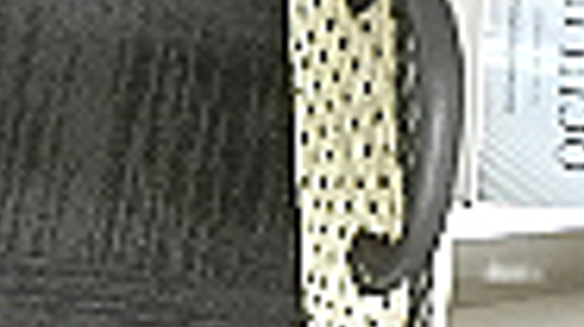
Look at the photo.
Now determine: the surface at <348, 273> or the surface at <178, 128>, which is farther from the camera? Answer in JSON.
Answer: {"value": "surface at <178, 128>"}
Not the pixel distance, the real one: how far is the surface at <109, 286> from the surface at <34, 166> (mm)? Roughly is fine. Answer in JSON.
Answer: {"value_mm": 85}
Find the distance between the surface at <15, 216> and the camera. (in mm) Roughly is fine. Answer in JSON.
Answer: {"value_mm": 341}
How much is the distance from the surface at <15, 216> to the surface at <348, 273> (mm)? Roughly is fine. Answer in JSON.
Answer: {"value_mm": 201}
camera to the surface at <65, 317> distance pls
(in mm) Roughly is fine. Answer in JSON.
Answer: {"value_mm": 346}
Give me the range from the camera to the surface at <109, 286>. (in mm) Roughly is fine. Answer in JSON.
Answer: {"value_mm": 354}
Find the depth of the surface at <34, 166>. (in mm) Roughly is fine. Answer in JSON.
Answer: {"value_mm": 346}
